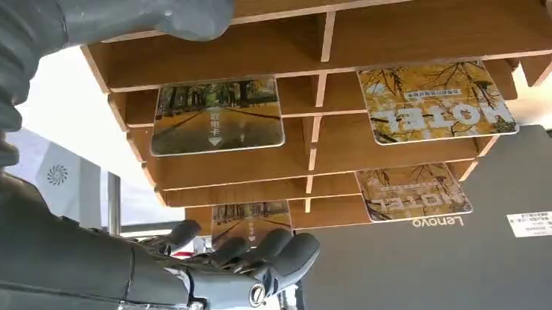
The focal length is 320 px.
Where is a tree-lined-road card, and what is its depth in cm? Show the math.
Location: (411, 192)
Edges: (363, 197), (460, 187)
Apparent size = sqrt((460 - 363)**2 + (197 - 187)**2) = 98 px
Physical size ~ 5.5 cm
Distance from the camera = focal length * physical size / apparent size = 320 * 5.5 / 98 = 18.0 cm
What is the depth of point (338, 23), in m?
0.152
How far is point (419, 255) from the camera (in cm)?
40.2
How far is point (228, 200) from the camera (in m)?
0.232
